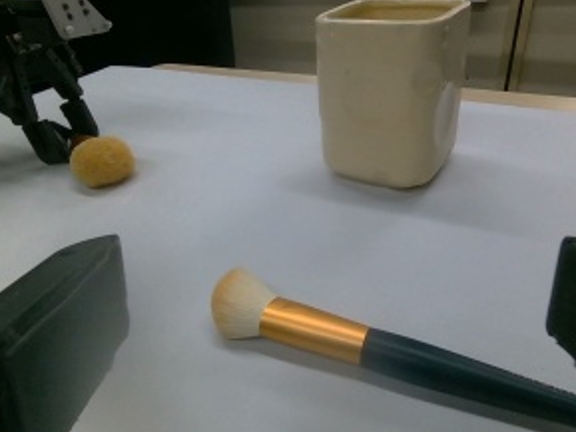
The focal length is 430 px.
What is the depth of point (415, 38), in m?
0.23
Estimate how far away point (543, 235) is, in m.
0.24
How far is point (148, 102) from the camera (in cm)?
50.8
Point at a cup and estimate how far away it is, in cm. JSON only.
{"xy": [391, 38], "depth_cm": 23.9}
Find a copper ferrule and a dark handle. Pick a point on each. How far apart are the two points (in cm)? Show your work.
Copper ferrule: at (303, 327), depth ≈ 18.6 cm
Dark handle: at (397, 355), depth ≈ 17.2 cm
Gap in the image plane ≈ 3.8 cm
Depth gap = 18.6 - 17.2 = 1.4 cm
Total distance = √(gap in the image plane² + depth gap²) = √(3.8² + 1.4²) = 4.0 cm
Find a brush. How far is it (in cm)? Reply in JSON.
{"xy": [252, 313], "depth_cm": 19.3}
